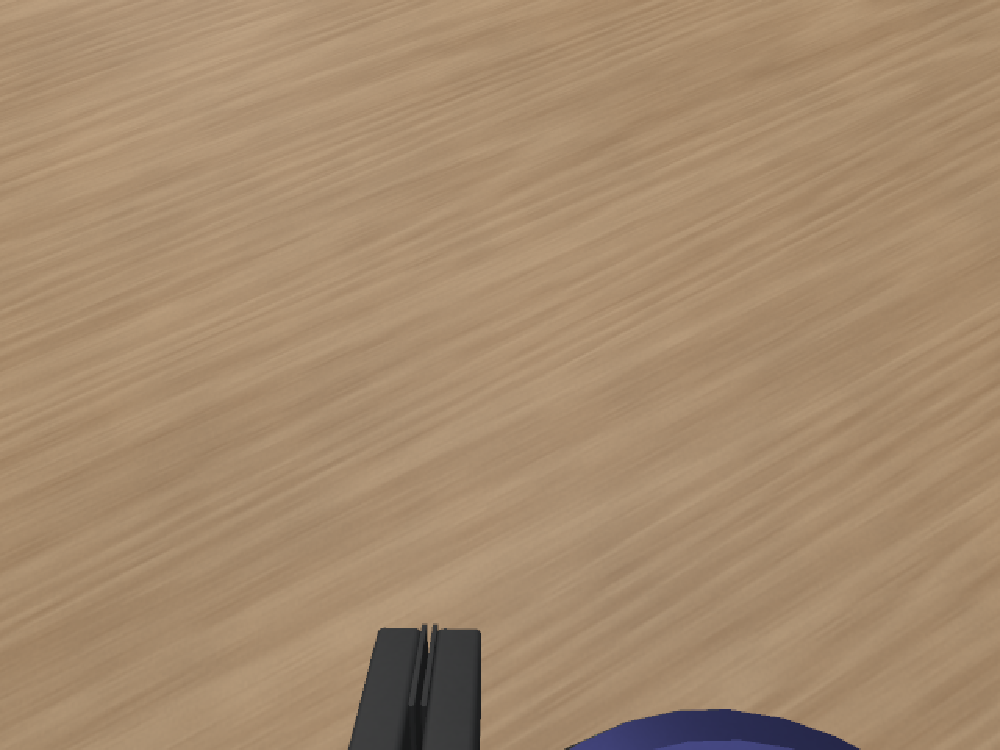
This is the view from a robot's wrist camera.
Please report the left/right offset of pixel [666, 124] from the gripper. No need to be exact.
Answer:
5 cm right
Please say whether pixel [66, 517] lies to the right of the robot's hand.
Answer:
no
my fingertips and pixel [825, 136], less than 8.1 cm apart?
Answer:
no
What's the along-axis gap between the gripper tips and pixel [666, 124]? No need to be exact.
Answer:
13 cm
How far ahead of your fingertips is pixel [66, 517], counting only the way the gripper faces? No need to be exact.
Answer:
5 cm
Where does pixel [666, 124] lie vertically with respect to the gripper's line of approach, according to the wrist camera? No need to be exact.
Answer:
7 cm up
